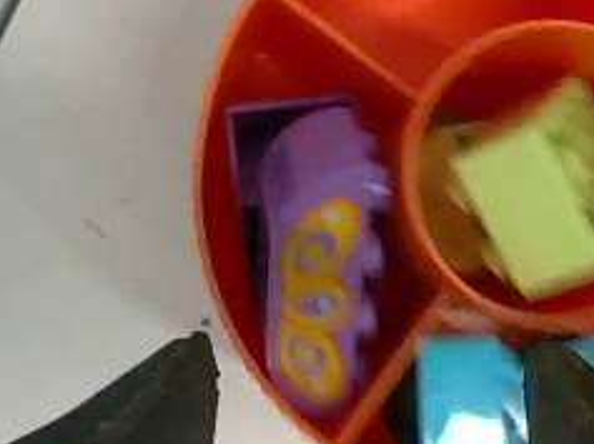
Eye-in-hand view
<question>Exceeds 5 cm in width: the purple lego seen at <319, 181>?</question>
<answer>nope</answer>
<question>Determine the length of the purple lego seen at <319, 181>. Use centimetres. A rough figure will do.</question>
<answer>7 cm</answer>
